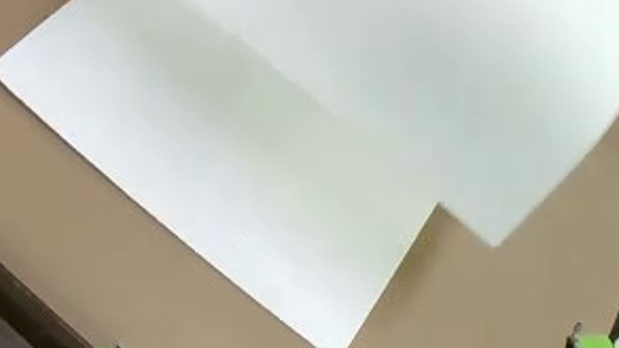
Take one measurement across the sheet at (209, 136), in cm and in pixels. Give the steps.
Physical size ≈ 29.4 cm
Endpoints: (56, 13), (389, 280)
Size in pixels = √((389 - 56)² + (280 - 13)²) = 427 px
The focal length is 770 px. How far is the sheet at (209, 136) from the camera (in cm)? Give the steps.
Depth = focal length × physical size / size in pixels = 770 × 29.4 / 427 = 53.0 cm
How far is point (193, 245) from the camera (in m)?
0.47
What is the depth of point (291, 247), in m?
0.50
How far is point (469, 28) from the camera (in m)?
0.42
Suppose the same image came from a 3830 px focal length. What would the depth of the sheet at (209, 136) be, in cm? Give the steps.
Depth = focal length × physical size / size in pixels = 3830 × 29.4 / 427 = 263.7 cm
